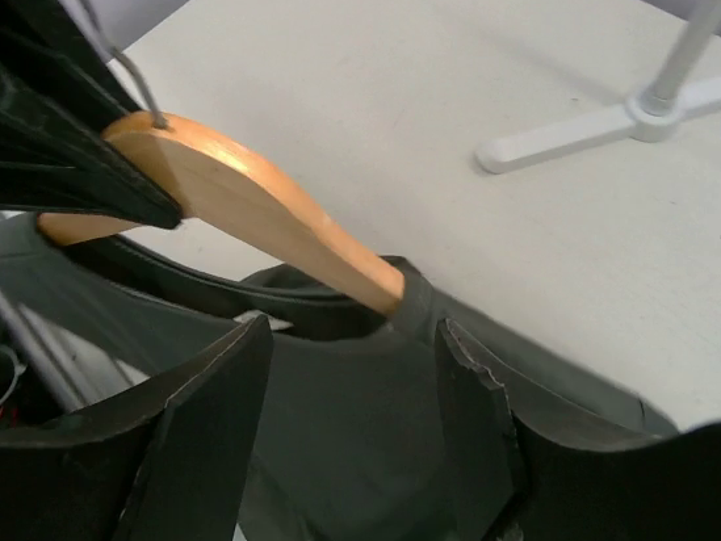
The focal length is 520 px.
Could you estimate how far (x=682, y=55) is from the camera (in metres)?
0.440

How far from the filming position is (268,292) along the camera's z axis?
232mm

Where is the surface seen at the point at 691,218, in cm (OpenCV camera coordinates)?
(31.6, -5.0, 47.9)

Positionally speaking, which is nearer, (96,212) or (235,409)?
(235,409)

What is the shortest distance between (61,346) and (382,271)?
0.481 m

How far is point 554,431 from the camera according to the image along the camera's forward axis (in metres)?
0.071

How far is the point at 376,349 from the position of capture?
0.735 feet

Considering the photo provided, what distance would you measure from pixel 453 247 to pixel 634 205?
0.595 feet

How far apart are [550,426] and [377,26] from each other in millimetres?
656

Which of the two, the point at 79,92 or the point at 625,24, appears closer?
the point at 79,92

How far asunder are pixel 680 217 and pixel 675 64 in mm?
139

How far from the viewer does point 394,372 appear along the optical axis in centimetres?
24.2

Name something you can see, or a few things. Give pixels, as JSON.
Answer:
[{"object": "shirt", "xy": [347, 411]}]

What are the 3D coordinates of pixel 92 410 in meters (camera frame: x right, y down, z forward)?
(-0.044, 0.023, 0.084)

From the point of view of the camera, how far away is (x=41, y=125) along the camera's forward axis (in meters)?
0.163

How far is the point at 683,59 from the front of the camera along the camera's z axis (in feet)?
1.447

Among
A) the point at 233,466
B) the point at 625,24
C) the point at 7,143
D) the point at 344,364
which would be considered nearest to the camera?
the point at 233,466

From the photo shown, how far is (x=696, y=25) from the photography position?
16.12 inches
